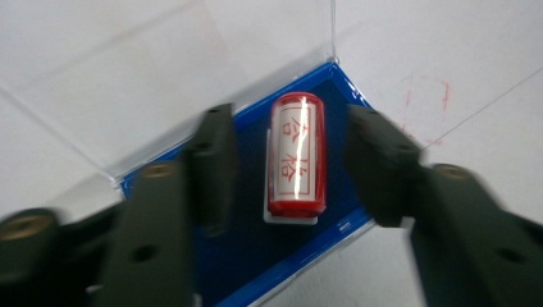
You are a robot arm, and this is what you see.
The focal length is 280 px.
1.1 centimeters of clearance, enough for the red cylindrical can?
no
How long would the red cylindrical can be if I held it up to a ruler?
5 centimeters
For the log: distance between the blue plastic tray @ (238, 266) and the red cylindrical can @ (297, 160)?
6 centimeters
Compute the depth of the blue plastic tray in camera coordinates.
13 centimeters
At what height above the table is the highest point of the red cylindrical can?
5 centimeters
